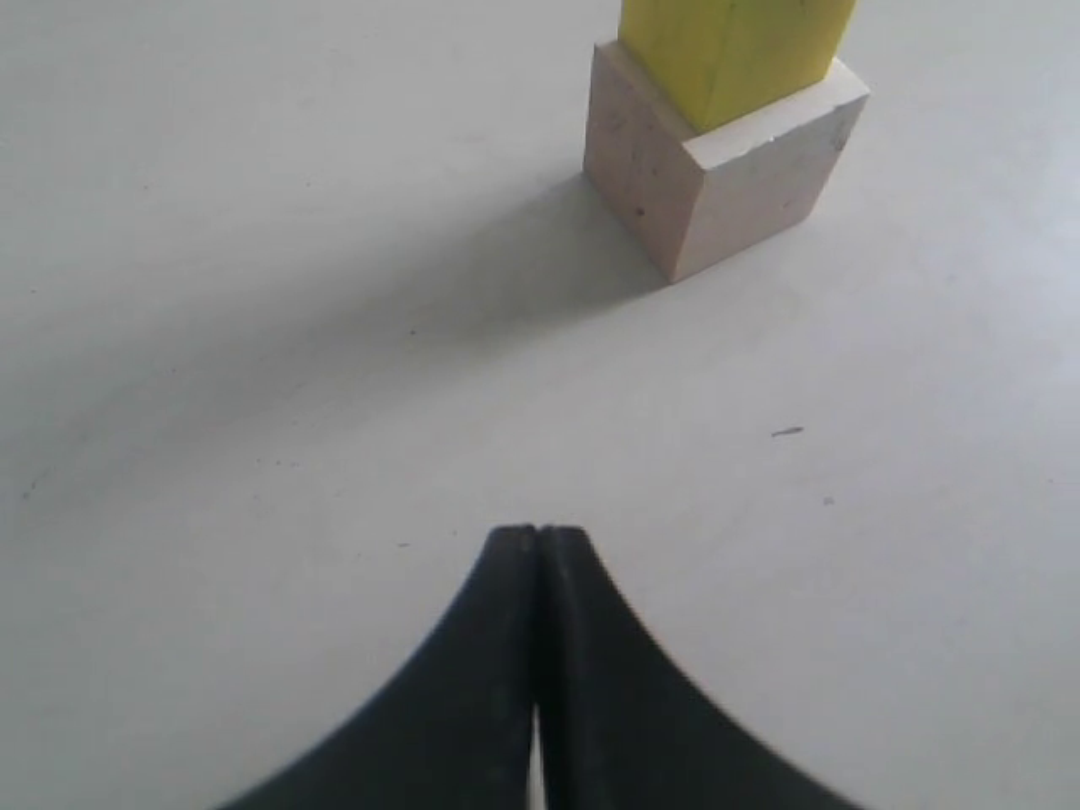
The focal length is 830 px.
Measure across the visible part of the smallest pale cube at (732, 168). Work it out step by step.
Real size ≈ 10.8 cm
Edges: (586, 157), (827, 176)
Apparent size = √((827 - 586)² + (176 - 157)²) = 242 px
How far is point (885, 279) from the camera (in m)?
0.381
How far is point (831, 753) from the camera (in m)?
0.290
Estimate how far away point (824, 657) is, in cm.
30.5
